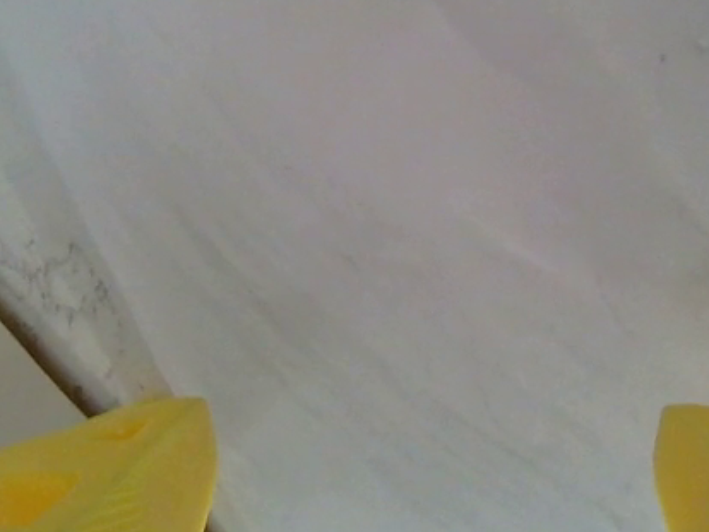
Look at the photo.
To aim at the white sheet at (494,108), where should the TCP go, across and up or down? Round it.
Right: 1 cm; up: 4 cm
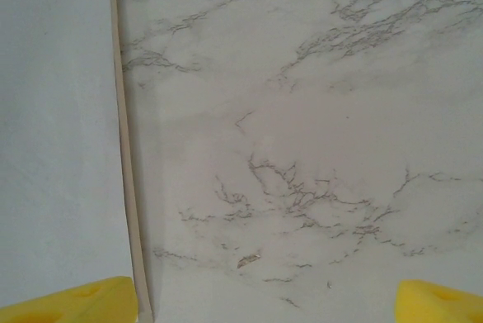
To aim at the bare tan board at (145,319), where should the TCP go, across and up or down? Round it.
Left: 7 cm; down: 9 cm
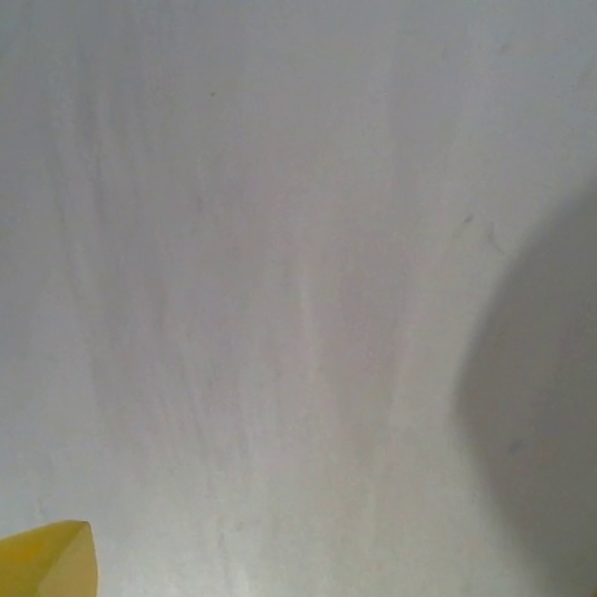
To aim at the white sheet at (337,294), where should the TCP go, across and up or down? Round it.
Right: 2 cm; up: 3 cm
